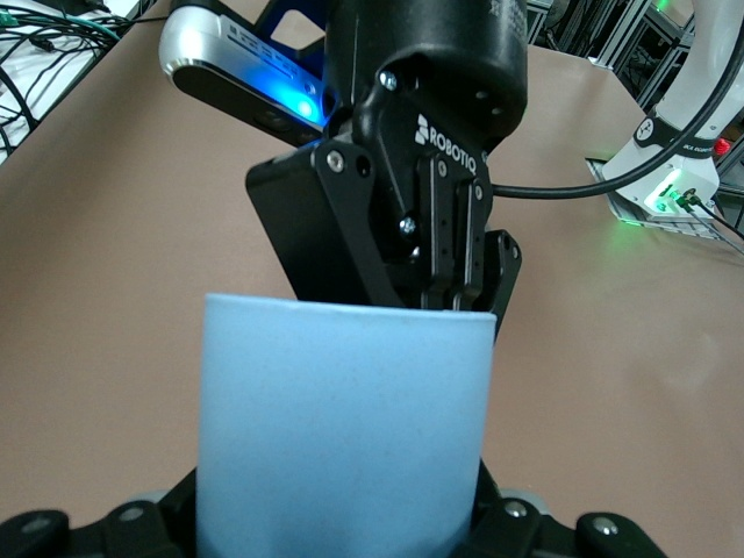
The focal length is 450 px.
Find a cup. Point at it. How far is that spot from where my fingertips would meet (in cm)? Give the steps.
Where the fingertips would meet: at (347, 454), depth ≈ 16.4 cm
Cup: at (343, 430), depth ≈ 9.5 cm
Ahead = object depth − fingertip depth = 9.5 − 16.4 = -6.9 cm
Right of the fingertips ≈ 0.4 cm
Down from the fingertips ≈ -3.1 cm
Total distance = √(ahead² + right² + down²) = √((-6.9)² + 0.4² + (-3.1)²) = 7.6 cm
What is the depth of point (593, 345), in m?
0.58
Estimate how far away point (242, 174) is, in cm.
65.2
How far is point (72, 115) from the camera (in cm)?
65.8
